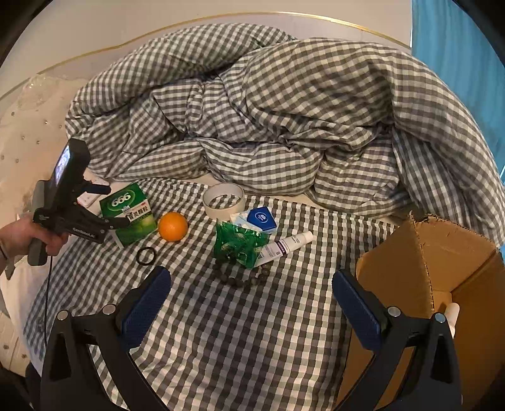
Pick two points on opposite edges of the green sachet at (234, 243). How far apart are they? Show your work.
Actual span ≈ 6.9 cm
Edges: (216, 239), (258, 250)
Apparent span = √((258 - 216)² + (250 - 239)²) = 43 px
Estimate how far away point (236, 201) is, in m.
0.400
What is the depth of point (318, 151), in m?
0.349
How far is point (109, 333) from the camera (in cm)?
4.9
